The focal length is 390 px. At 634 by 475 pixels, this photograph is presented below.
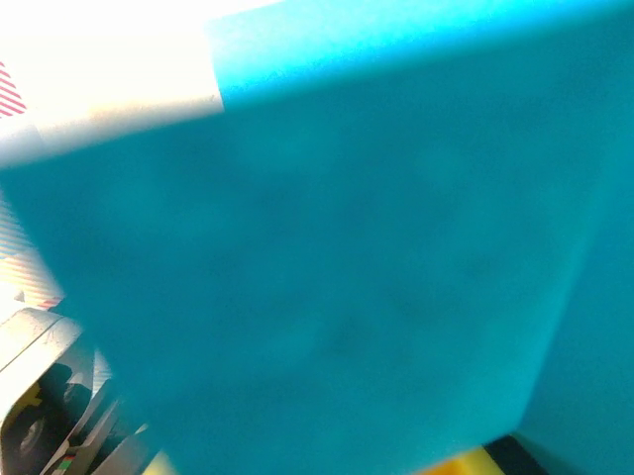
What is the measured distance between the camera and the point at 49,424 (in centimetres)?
11.8

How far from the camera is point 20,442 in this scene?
0.107m

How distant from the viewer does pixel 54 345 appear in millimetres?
115

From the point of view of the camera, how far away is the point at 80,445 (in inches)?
5.96

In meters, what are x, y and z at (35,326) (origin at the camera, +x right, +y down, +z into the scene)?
(-0.085, 0.027, 0.118)

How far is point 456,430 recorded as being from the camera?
57 millimetres

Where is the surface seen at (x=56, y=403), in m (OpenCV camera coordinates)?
(-0.079, 0.051, 0.119)

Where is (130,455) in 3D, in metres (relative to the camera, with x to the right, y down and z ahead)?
(-0.027, 0.033, 0.058)

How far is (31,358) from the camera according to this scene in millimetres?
108

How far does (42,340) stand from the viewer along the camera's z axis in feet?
0.375

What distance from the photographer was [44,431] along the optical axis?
117 mm

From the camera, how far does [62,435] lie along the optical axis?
12.9cm
